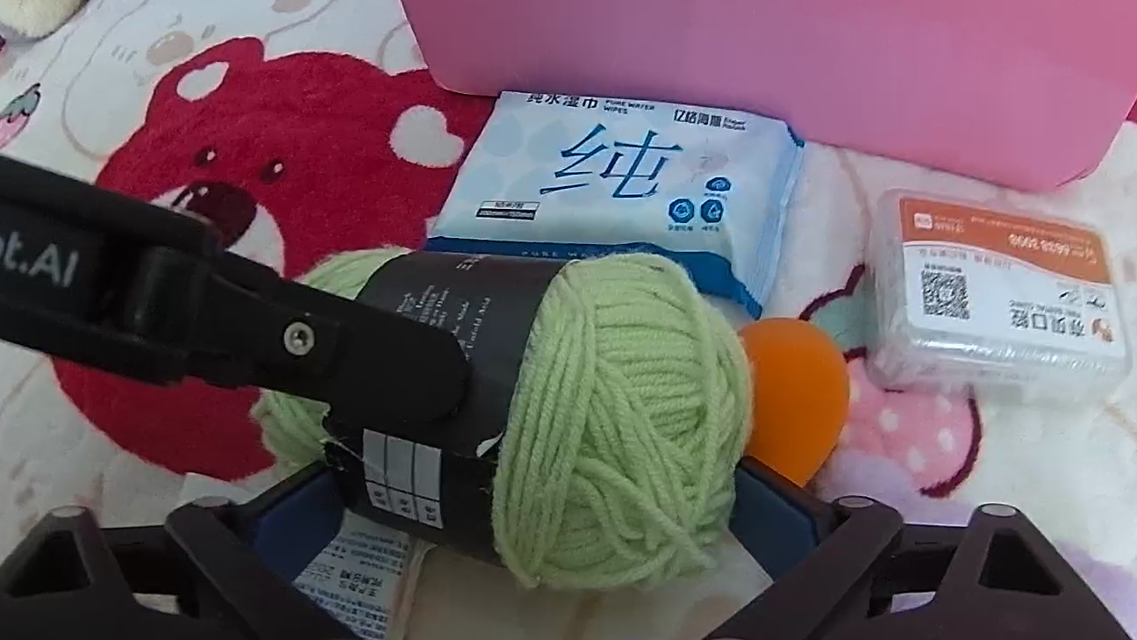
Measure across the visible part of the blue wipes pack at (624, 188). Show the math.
Real span ~ 12.1 cm
Edge pixels: (468, 154), (787, 224)
Span in the image = sqrt((787 - 468)**2 + (224 - 154)**2) = 327 px
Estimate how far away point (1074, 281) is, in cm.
15.6
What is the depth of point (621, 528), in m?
0.12
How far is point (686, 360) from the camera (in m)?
0.13
